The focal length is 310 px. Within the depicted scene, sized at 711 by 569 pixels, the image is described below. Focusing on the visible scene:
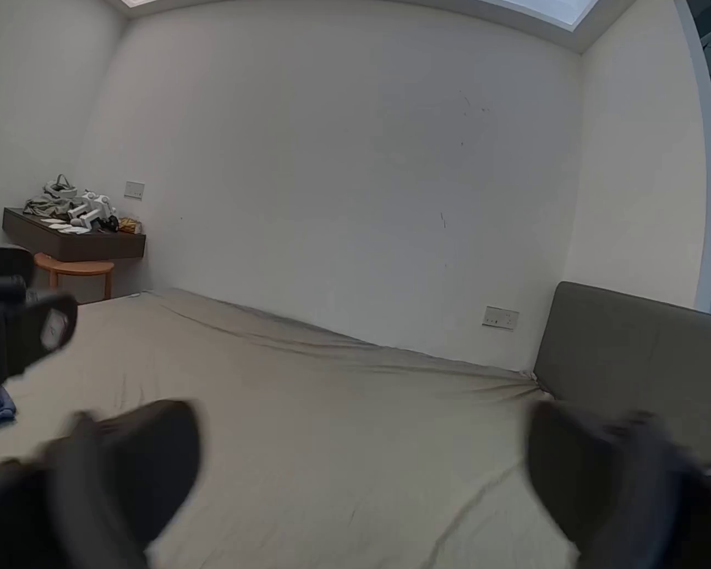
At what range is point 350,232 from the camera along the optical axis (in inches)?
56.75

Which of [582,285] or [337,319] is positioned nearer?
[582,285]

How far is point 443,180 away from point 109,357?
1.486 meters

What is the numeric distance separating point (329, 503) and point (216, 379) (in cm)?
50.8

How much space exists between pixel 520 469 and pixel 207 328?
119.0 centimetres

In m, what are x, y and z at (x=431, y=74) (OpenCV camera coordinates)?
(0.377, -1.046, 1.297)

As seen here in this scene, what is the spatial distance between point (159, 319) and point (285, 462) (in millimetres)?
854

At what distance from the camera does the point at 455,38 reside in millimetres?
1249

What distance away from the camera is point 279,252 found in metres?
1.491

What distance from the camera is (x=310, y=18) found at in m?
1.310

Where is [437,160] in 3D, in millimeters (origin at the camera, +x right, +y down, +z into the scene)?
(384, -580, 1356)

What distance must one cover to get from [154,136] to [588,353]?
8.068 feet

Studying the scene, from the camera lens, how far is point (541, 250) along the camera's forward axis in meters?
1.352

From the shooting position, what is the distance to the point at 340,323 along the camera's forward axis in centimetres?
149.9

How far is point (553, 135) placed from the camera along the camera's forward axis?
4.151 ft

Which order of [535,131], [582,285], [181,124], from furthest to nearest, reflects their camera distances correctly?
[181,124]
[535,131]
[582,285]

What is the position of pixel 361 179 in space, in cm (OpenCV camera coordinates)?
(2.6, -49.3, 140.5)

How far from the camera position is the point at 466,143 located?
1.329 metres

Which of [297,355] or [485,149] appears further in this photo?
[485,149]

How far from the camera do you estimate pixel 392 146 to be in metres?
1.369

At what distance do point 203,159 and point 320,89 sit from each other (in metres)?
0.728

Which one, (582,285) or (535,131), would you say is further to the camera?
(535,131)

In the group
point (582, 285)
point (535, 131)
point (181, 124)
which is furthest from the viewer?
point (181, 124)
